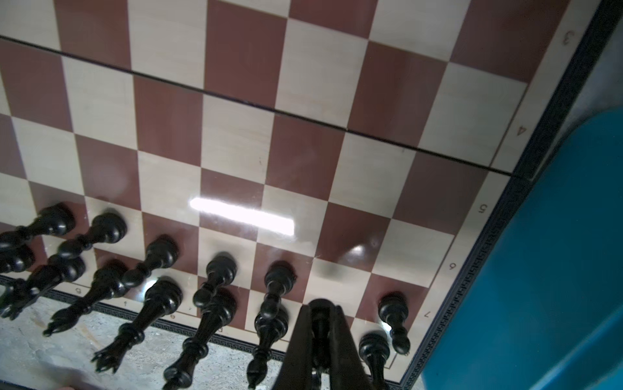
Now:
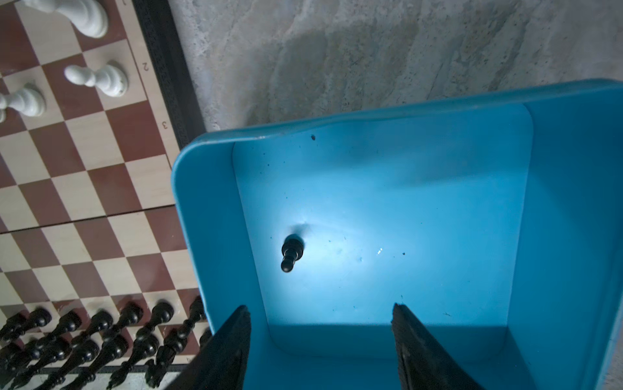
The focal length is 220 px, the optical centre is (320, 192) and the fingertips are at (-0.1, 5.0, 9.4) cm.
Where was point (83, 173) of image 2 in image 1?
[358, 40]
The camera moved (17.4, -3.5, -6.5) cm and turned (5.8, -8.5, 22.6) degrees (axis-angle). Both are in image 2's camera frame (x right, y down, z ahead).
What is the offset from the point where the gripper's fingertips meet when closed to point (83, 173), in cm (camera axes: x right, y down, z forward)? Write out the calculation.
In image 1: (358, 40)
Lens distortion: small
With the camera's turn undone = (358, 40) rotated by (-5.8, 8.5, -22.6) degrees = (333, 60)
Shift in x = 333 − 83 = 250 px
Pixels from centre = 333 − 320 = 13 px
Depth = (focal length × move right − pixels from centre × move ahead) / shift = (220 × 17.4 − 13 × (-6.5)) / 250 = (3828 − (-84.5)) / 250 = 3912.5 / 250 = 15.7 cm
Right of the camera ≈ -17.0 cm
Down from the camera ≈ -1.2 cm
Offset = (right, down, depth) − fingertips = (-17.0, -1.2, 15.7) − (-0.1, 5.0, 9.4) = (-16.9, -6.2, 6.3) cm
Is that point where the fingertips would close? no
